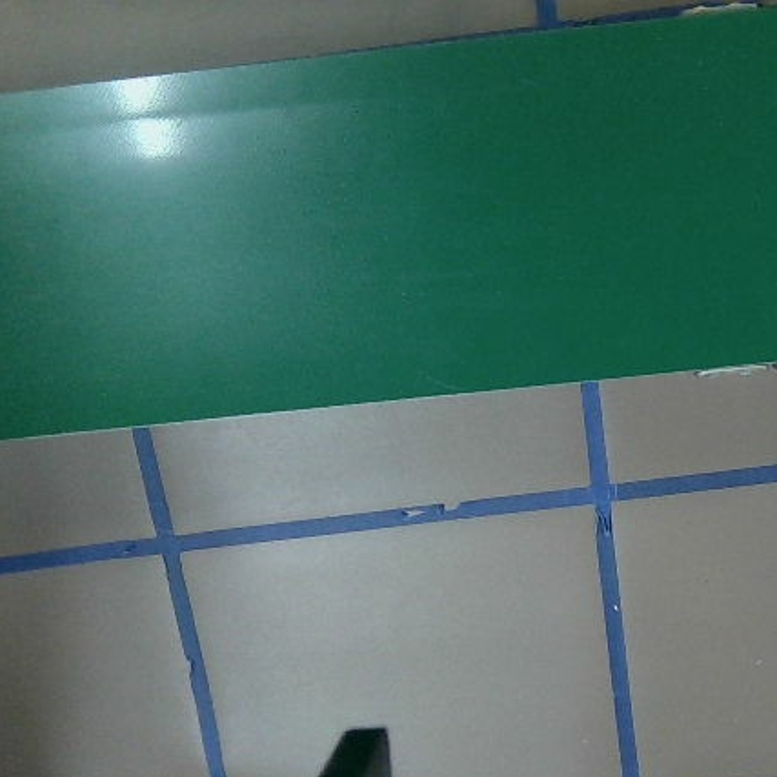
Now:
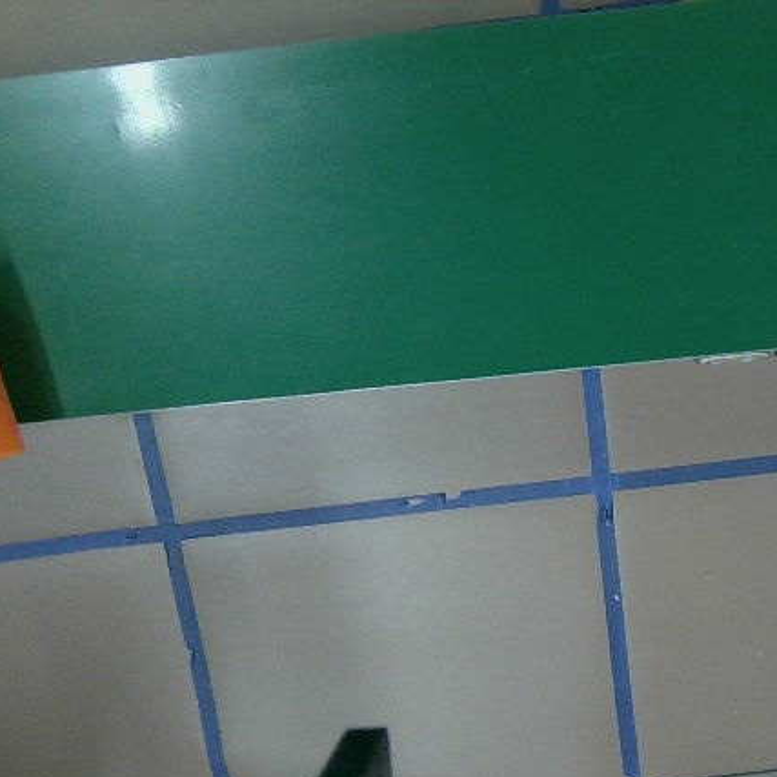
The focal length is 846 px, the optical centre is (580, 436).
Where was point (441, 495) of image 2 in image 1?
[439, 507]
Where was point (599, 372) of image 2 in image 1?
[598, 385]
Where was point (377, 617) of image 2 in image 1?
[376, 629]
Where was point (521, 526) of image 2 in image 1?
[520, 537]
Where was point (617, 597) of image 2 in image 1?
[617, 608]
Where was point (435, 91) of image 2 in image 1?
[433, 106]
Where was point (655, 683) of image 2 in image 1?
[655, 693]
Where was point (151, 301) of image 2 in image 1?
[149, 316]
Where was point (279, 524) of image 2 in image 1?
[277, 536]
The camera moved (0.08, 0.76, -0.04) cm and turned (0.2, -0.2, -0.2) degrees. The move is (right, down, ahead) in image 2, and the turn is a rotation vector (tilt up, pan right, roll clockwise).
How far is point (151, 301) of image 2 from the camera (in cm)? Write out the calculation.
In image 1: (149, 316)
Lens distortion: small
With the camera's turn undone = (149, 316) rotated by (-0.2, 0.2, 0.2) degrees = (153, 318)
Parallax in y = 318 - 301 = 17 px
Pixels from centre = 318 - 436 = -118 px
Depth = (focal length · move down - pixels from centre · move ahead) / parallax = (846 · 0.76 - (-118) · (-0.04)) / 17 = (642.96 - 4.72) / 17 = 638.24 / 17 = 37.5 cm
